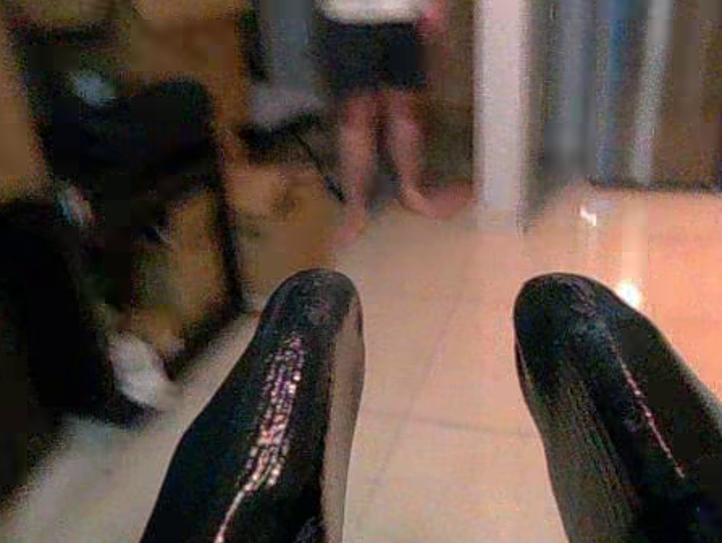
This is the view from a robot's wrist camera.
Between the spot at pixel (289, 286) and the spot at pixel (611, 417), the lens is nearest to the spot at pixel (611, 417).
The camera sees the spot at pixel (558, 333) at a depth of 8.0 centimetres.
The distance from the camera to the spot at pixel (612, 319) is 8.0 centimetres.
